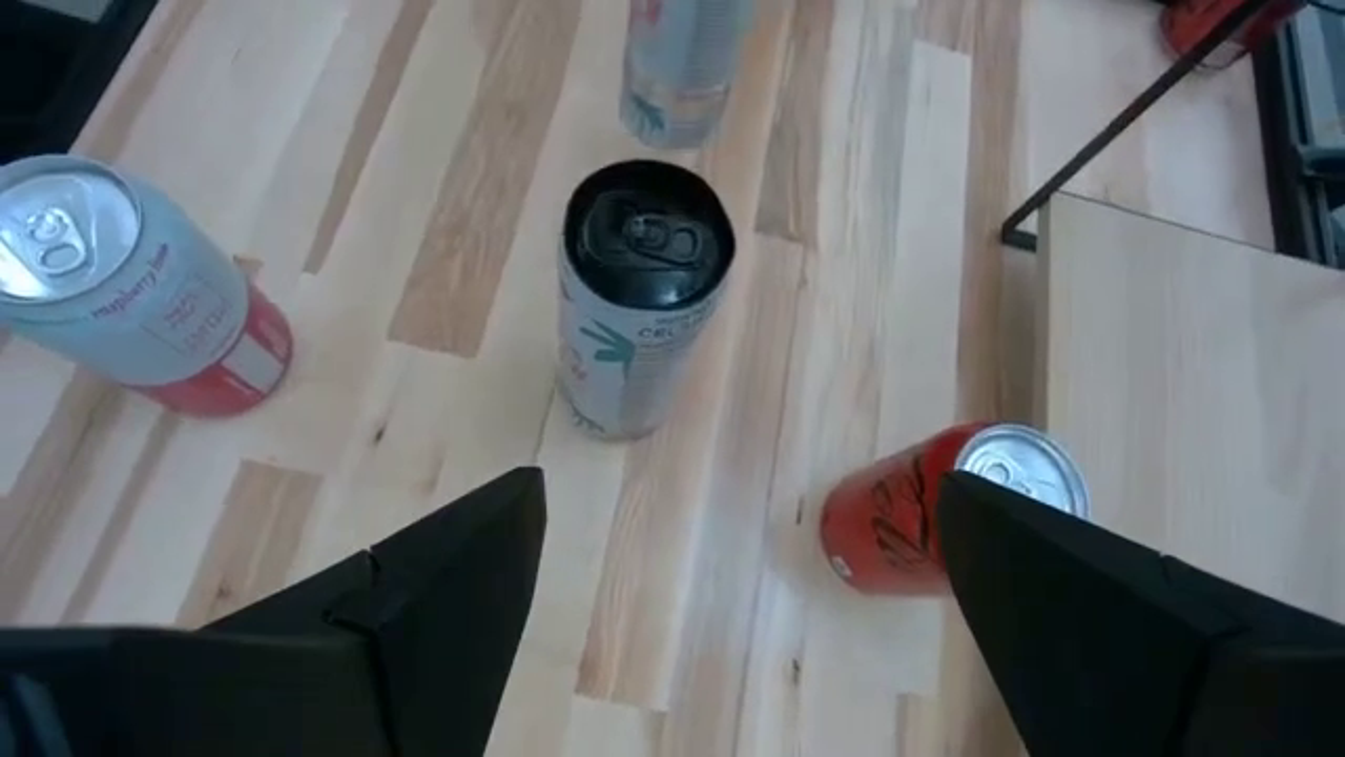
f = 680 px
[request] Would you say the silver-topped can at x=684, y=34 is farther from the viewer than the black lid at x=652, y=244, or closer to the viewer?
[reply] Farther
[request] Where the black lid is the reference, is the red can at x=879, y=524 right or left of it in the photo?
[reply] Right
[request] Picture-wise, is the black lid up or down from the silver-topped can at x=684, y=34?
[reply] Down
[request] Does the black lid need to move down or up in the image so that it reaches the red can at x=879, y=524?
[reply] Down
[request] The black lid narrower than 5 inches? Yes or no?
[reply] Yes
